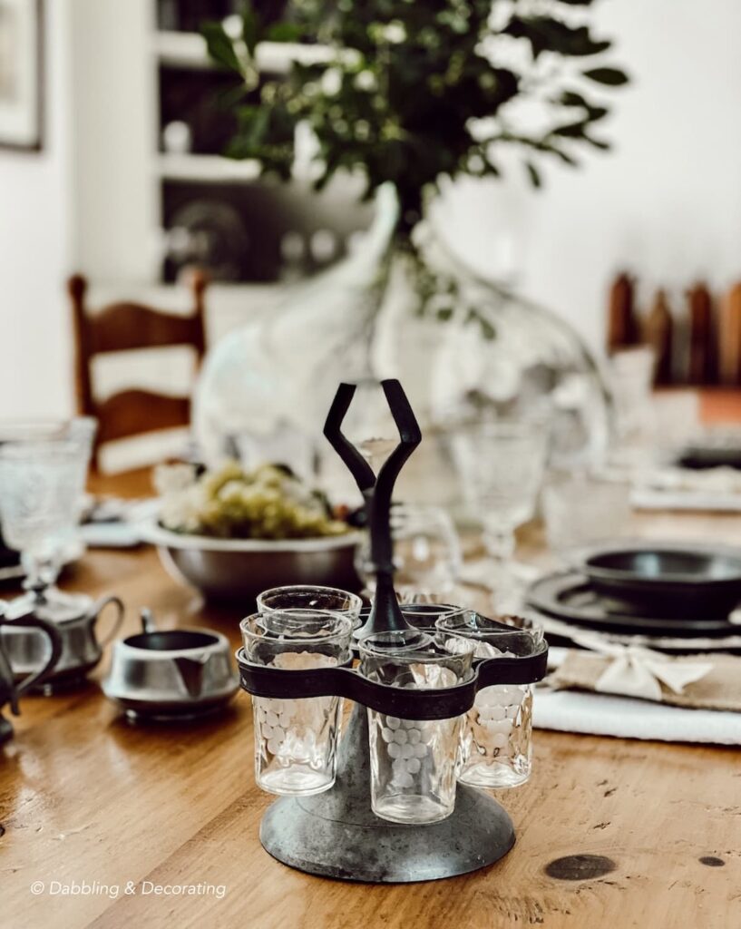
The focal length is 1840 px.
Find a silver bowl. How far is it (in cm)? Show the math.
Pixel: (255, 562)
Endpoints: (160, 556), (353, 566)
Size in the image = sqrt((353 - 160)**2 + (566 - 556)**2) = 193 px
True size ~ 15.3 cm
Distance = focal length * true size / size in the image = 1840 * 15.3 / 193 = 145.9 cm
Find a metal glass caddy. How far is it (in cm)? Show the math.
Pixel: (348, 807)
Endpoints: (382, 384), (385, 882)
Size in the image = sqrt((385 - 382)**2 + (882 - 384)**2) = 498 px
True size ~ 27.9 cm
Distance = focal length * true size / size in the image = 1840 * 27.9 / 498 = 103.1 cm
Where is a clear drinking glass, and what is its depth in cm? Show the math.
Pixel: (413, 741)
Endpoints: (413, 630), (414, 821)
Size in the image = sqrt((414 - 413)**2 + (821 - 630)**2) = 191 px
True size ~ 10.5 cm
Distance = focal length * true size / size in the image = 1840 * 10.5 / 191 = 101.2 cm
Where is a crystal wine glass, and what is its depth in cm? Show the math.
Pixel: (502, 481)
Endpoints: (502, 420), (502, 587)
Size in the image = 587 - 420 = 167 px
True size ~ 13.9 cm
Distance = focal length * true size / size in the image = 1840 * 13.9 / 167 = 153.1 cm
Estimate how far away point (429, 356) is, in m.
1.936
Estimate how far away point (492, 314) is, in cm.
191.6
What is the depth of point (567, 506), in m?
1.681
